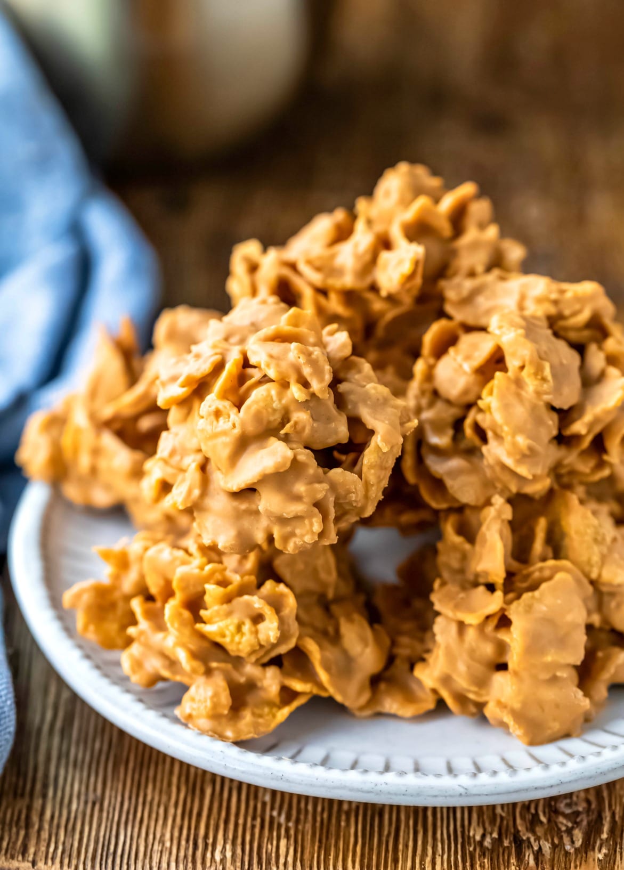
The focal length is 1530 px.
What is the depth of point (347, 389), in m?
0.290
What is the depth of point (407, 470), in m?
0.314
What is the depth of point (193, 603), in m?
0.306
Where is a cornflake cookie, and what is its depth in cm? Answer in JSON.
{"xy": [237, 631], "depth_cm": 29.8}
